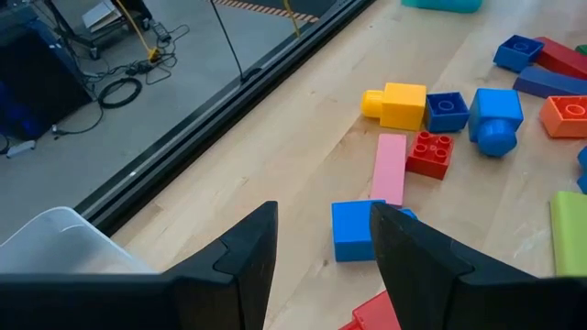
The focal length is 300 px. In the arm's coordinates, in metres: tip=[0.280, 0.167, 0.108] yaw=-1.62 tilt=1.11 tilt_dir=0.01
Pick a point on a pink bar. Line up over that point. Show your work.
Pink bar: at (386, 187)
Spot straight below the gripper: (332, 316)
Offset right in the picture: about 0.049 m
Offset up in the picture: about 0.087 m
Picture right, in the arm's axes = (cos(yaw), sin(yaw)) = (cos(-1.62), sin(-1.62)) = (-0.049, -0.999)
Picture up, in the arm's axes = (-sin(yaw), cos(yaw)) = (0.999, -0.049)
Move = offset right * picture right + offset up * picture up = 0.049 * (-0.049, -0.999) + 0.087 * (0.999, -0.049) = (0.085, -0.053) m
New position = tip + move = (0.280, 0.167) + (0.085, -0.053) = (0.365, 0.114) m
Distance to move = sqrt(0.085^2 + (-0.053)^2) = 0.100 m
Lined up before moving (within 0.02 m)? 0.100 >= 0.02, so no
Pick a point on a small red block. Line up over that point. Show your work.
Small red block: at (431, 150)
Spot straight below the gripper: (332, 316)
Offset right in the picture: about 0.092 m
Offset up in the picture: about 0.119 m
Picture right, in the arm's axes = (cos(yaw), sin(yaw)) = (cos(-1.62), sin(-1.62)) = (-0.049, -0.999)
Picture up, in the arm's axes = (-sin(yaw), cos(yaw)) = (0.999, -0.049)
Move = offset right * picture right + offset up * picture up = 0.092 * (-0.049, -0.999) + 0.119 * (0.999, -0.049) = (0.114, -0.098) m
New position = tip + move = (0.280, 0.167) + (0.114, -0.098) = (0.394, 0.069) m
Distance to move = sqrt(0.114^2 + (-0.098)^2) = 0.150 m
Lined up before moving (within 0.02 m)? 0.150 >= 0.02, so no
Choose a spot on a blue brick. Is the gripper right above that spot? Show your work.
Blue brick: at (351, 212)
Spot straight below the gripper: (332, 316)
Offset right in the picture: about 0.018 m
Offset up in the picture: about 0.056 m
Picture right, in the arm's axes = (cos(yaw), sin(yaw)) = (cos(-1.62), sin(-1.62)) = (-0.049, -0.999)
Picture up, in the arm's axes = (-sin(yaw), cos(yaw)) = (0.999, -0.049)
Move = offset right * picture right + offset up * picture up = 0.018 * (-0.049, -0.999) + 0.056 * (0.999, -0.049) = (0.055, -0.021) m
New position = tip + move = (0.280, 0.167) + (0.055, -0.021) = (0.335, 0.146) m
Distance to move = sqrt(0.055^2 + (-0.021)^2) = 0.059 m
Lined up (within 0.02 m)? 0.059 >= 0.02, so no
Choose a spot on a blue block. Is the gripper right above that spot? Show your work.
Blue block: at (447, 110)
Spot straight below the gripper: (332, 316)
Offset right in the picture: about 0.117 m
Offset up in the picture: about 0.160 m
Picture right, in the arm's axes = (cos(yaw), sin(yaw)) = (cos(-1.62), sin(-1.62)) = (-0.049, -0.999)
Picture up, in the arm's axes = (-sin(yaw), cos(yaw)) = (0.999, -0.049)
Move = offset right * picture right + offset up * picture up = 0.117 * (-0.049, -0.999) + 0.160 * (0.999, -0.049) = (0.154, -0.125) m
New position = tip + move = (0.280, 0.167) + (0.154, -0.125) = (0.434, 0.042) m
Distance to move = sqrt(0.154^2 + (-0.125)^2) = 0.198 m
Lined up (within 0.02 m)? 0.198 >= 0.02, so no
